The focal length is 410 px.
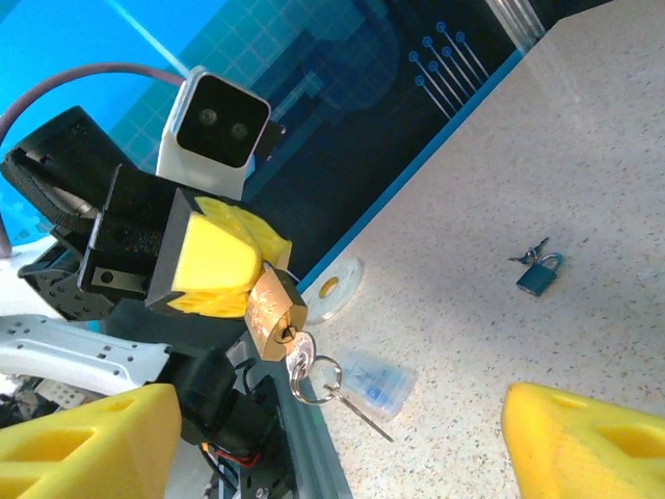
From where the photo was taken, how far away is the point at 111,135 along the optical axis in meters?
0.648

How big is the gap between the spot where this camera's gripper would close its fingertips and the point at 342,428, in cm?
34.8

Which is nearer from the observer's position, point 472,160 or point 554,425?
point 554,425

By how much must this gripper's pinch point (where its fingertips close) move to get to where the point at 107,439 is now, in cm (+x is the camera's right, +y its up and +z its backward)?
(-3.9, 0.3, 2.5)

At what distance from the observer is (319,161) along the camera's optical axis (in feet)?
2.441

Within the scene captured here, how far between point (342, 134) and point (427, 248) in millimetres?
323

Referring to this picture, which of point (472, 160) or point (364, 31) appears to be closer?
point (472, 160)

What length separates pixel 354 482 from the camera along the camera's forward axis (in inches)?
13.84

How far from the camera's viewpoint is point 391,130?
76.4cm

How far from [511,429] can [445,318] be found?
329 mm

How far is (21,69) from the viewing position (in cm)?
59.4

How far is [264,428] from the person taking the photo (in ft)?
1.540

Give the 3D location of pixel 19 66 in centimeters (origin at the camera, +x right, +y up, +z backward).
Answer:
(-46.3, 27.6, -59.3)

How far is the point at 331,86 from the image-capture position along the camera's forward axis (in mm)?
715

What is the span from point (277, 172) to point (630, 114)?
20.22 inches

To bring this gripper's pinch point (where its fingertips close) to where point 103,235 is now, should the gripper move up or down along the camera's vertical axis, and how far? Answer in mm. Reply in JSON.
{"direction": "up", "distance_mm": 44}

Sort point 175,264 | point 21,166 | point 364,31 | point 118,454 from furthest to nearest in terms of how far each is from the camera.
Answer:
point 364,31 → point 21,166 → point 175,264 → point 118,454

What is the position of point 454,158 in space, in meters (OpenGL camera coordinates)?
(0.190, 0.150, -0.640)

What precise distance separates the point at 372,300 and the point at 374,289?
22 mm

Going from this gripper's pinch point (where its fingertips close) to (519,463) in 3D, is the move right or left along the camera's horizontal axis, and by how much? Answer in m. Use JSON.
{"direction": "right", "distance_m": 0.038}

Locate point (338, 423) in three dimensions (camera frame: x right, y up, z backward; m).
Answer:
(0.004, -0.176, -0.419)

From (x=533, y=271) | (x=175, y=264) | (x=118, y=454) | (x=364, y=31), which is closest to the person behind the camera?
(x=118, y=454)

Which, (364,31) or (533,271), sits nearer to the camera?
(533,271)

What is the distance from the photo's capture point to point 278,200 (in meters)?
0.744

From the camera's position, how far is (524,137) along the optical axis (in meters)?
0.530

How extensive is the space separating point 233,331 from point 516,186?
0.563 metres

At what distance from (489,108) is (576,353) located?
19.69 inches
